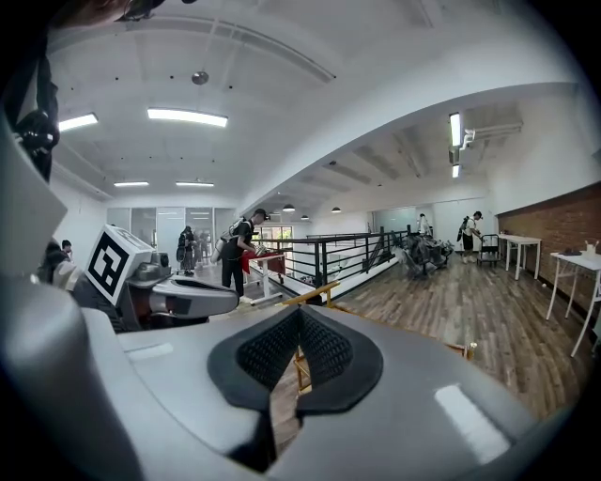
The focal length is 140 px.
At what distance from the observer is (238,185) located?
553.4 cm

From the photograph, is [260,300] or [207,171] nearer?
[260,300]

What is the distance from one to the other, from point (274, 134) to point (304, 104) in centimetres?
123.3

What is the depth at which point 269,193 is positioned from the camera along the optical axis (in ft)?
11.13

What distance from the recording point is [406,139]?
9.163 ft

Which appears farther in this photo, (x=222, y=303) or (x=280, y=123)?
(x=280, y=123)

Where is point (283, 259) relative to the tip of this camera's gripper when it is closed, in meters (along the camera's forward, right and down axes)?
(2.161, -0.288, 0.363)

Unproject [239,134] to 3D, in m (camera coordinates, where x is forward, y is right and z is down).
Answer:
(3.006, -1.562, -2.538)

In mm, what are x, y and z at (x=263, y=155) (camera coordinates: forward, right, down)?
(3666, -1079, -2251)

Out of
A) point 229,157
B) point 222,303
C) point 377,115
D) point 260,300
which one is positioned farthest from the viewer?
point 229,157

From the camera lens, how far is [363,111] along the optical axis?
1242 millimetres

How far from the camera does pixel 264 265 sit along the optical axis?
2162 mm

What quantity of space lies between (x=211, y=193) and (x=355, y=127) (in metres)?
5.51

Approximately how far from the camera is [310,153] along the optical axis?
2.05 metres

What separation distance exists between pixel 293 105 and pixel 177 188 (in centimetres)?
491.9

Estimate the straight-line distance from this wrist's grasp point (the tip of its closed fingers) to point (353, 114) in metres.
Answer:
2.07

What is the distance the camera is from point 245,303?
208.1 centimetres

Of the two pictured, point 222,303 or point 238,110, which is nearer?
point 222,303

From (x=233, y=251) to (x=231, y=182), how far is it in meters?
4.44

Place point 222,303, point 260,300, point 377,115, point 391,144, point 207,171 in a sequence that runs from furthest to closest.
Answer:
point 207,171 → point 391,144 → point 260,300 → point 377,115 → point 222,303

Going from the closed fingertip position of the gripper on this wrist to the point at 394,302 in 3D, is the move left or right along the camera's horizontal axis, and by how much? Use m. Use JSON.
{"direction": "right", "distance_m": 1.415}

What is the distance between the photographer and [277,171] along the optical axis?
2970 millimetres

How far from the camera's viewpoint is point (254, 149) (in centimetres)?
376.1

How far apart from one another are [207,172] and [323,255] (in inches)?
213.94

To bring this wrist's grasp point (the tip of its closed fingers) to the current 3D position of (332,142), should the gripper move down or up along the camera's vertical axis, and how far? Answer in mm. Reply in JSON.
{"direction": "up", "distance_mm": 1277}

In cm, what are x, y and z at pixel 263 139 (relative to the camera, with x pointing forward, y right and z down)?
(331.7, -101.4, -254.4)

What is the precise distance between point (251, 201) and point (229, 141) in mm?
1944
